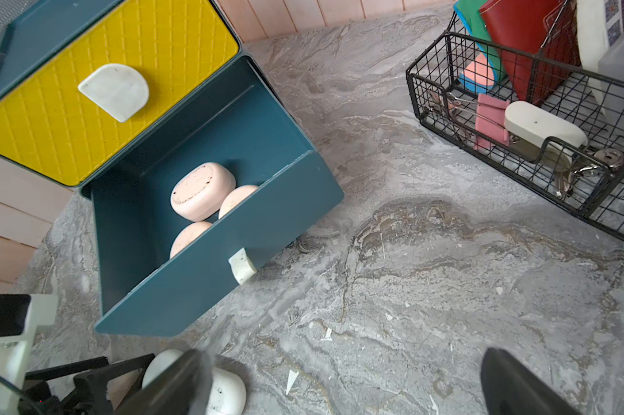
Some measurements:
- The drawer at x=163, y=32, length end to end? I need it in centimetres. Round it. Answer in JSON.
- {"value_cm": 18}
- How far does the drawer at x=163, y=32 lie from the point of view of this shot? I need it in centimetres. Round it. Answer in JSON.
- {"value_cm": 22}
